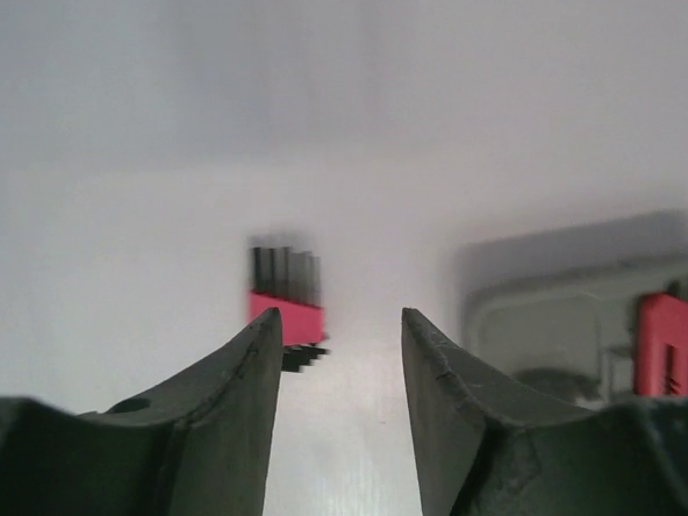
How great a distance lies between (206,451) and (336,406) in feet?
0.56

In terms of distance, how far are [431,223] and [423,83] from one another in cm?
6.1

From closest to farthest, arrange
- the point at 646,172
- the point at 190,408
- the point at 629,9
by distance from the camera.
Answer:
1. the point at 190,408
2. the point at 629,9
3. the point at 646,172

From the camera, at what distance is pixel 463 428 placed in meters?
0.07

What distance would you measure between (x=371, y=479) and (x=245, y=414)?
7.19 inches

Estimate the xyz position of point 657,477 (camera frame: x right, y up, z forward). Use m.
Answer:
(0.023, -0.016, 0.032)

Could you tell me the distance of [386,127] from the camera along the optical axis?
0.19 metres

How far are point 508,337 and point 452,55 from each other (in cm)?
13.3

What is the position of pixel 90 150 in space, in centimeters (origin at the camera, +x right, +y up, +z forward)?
(-10.7, 4.5, 19.0)

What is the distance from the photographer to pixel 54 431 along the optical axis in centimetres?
4.0

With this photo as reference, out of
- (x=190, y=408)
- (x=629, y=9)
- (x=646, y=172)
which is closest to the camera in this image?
(x=190, y=408)

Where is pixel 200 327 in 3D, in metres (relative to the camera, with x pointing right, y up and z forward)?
(-0.069, -0.033, 0.216)

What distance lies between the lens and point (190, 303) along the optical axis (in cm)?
21.3

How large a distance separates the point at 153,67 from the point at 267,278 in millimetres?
98

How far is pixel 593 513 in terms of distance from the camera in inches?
1.61

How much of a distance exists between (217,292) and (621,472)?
193mm

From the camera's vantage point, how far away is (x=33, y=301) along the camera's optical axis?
208 mm

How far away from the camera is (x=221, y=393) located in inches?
3.18

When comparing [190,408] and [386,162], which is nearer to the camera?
[190,408]

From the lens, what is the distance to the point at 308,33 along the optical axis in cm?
18.1

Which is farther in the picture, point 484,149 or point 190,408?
point 484,149

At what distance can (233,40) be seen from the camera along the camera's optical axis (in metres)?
0.18
